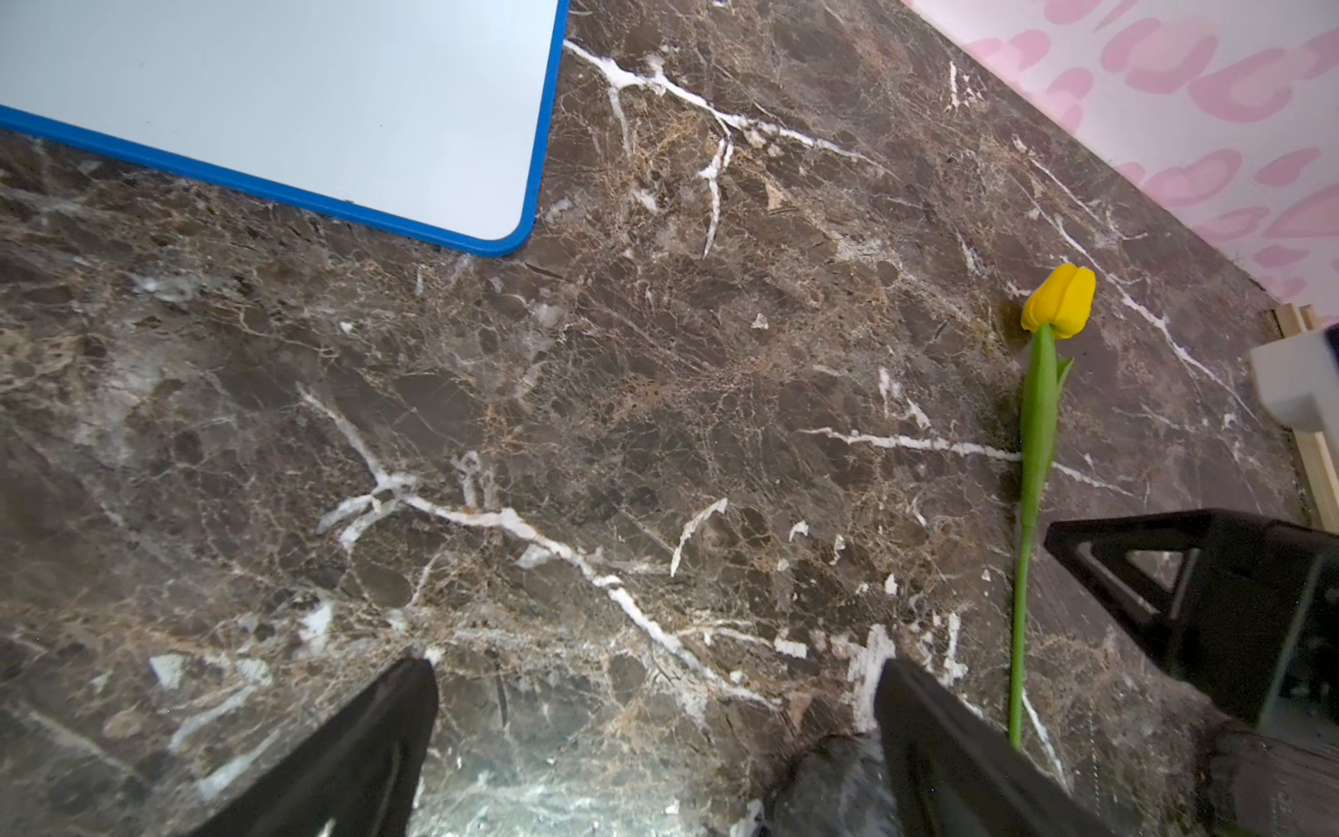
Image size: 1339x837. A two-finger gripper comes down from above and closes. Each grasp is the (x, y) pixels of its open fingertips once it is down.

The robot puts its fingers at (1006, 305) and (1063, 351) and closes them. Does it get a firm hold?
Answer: Yes

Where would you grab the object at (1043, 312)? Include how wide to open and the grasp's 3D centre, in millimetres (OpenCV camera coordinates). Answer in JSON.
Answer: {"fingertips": [[997, 338], [1073, 365]], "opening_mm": 73, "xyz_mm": [254, -40, 310]}

